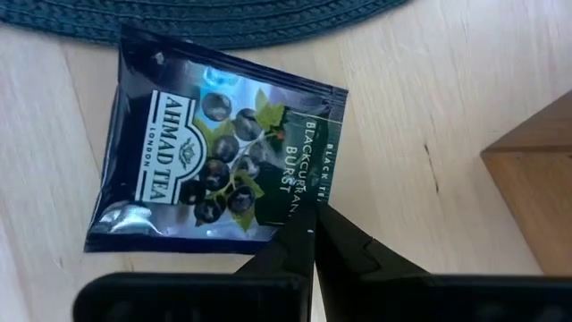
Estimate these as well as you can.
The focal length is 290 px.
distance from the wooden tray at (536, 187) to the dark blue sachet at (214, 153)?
4 inches
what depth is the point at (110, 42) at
4 inches
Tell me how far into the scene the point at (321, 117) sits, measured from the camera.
4 inches
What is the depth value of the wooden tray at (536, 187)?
4 inches
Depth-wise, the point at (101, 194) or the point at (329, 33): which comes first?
the point at (101, 194)
